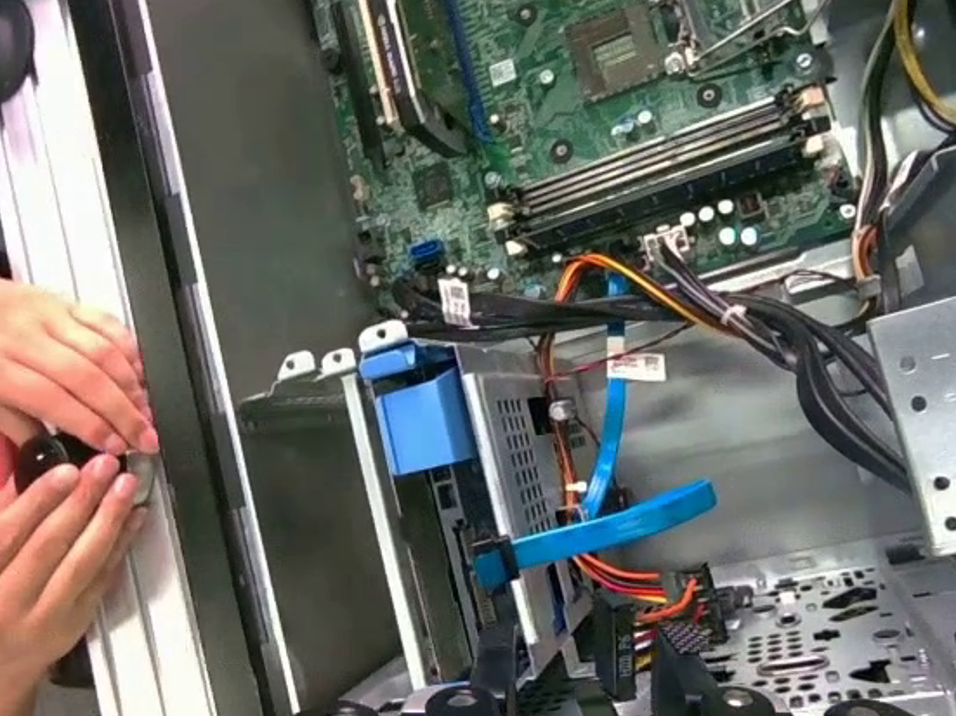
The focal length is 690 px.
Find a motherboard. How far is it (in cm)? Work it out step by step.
Pixel: (536, 111)
Endpoints: (343, 140), (822, 90)
Span in pixels = √((822 - 343)² + (140 - 90)²) = 482 px
Real span ≈ 24.9 cm
Depth = focal length · real span / span in pixels = 690 · 24.9 / 482 = 35.6 cm
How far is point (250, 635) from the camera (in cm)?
21.8
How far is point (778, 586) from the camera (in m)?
0.315
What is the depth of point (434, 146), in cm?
32.2
